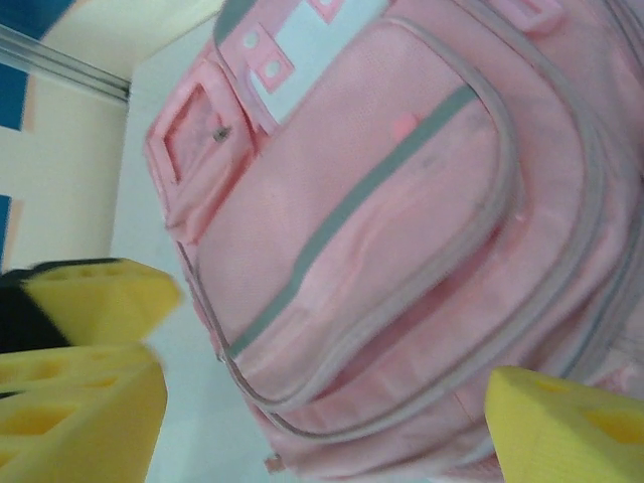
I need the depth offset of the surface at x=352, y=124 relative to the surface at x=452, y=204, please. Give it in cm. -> approximately 3.6 cm
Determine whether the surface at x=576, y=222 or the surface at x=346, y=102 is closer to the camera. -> the surface at x=576, y=222
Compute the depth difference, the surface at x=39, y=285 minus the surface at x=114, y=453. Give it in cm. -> approximately 9.7 cm
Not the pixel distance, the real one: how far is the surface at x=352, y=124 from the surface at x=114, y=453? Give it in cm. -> approximately 19.2 cm
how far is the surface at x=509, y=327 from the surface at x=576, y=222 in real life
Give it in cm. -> approximately 5.1 cm
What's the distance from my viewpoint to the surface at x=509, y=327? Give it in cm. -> approximately 16.8 cm
